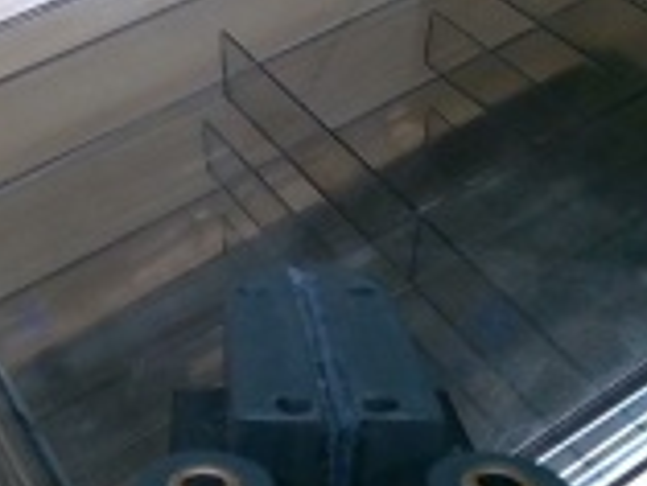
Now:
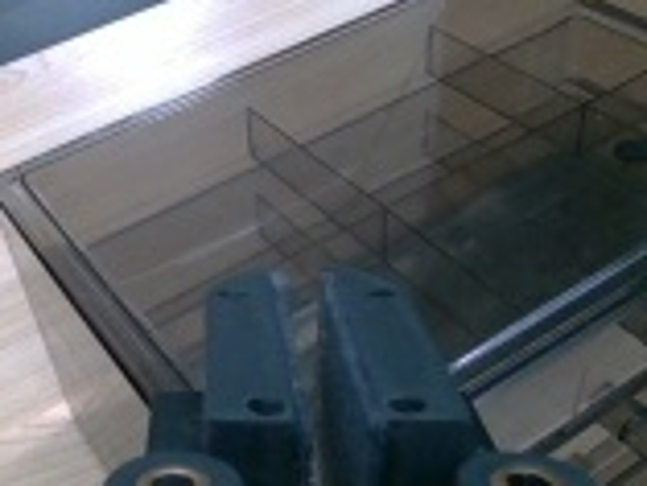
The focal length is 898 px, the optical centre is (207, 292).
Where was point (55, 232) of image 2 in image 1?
out of view
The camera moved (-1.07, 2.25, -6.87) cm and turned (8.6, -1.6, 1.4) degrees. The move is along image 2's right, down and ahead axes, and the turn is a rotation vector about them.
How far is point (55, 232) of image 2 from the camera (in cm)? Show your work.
Match in image 1: out of view, so can't triangulate
Depth ≈ 21.4 cm
